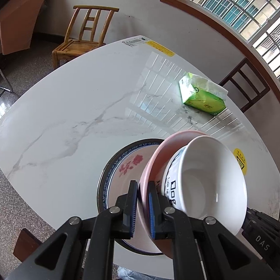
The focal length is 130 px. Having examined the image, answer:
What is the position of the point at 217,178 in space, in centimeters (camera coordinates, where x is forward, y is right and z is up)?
(14.8, 10.3, -4.9)

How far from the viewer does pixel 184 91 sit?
0.34 meters

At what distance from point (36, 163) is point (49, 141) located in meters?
0.04

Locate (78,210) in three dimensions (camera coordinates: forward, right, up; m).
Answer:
(0.167, -0.096, -0.107)

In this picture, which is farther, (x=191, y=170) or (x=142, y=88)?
(x=142, y=88)

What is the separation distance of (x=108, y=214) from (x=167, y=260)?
214mm

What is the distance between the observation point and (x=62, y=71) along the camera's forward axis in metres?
0.26

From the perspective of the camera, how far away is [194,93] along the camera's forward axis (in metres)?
0.30

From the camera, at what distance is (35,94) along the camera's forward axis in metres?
0.22

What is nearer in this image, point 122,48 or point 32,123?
point 32,123

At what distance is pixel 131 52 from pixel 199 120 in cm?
31.4

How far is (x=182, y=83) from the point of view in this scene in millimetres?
352

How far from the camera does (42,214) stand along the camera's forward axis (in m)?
0.14

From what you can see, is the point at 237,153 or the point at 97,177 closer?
the point at 97,177

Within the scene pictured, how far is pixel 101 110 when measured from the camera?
25.1 cm

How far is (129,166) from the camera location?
193 millimetres

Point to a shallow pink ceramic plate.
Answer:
(155, 155)

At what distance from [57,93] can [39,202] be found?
21.8cm

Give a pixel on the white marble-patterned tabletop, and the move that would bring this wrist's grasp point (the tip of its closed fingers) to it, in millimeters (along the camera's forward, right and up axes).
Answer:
(69, 108), offset (104, -142, 109)
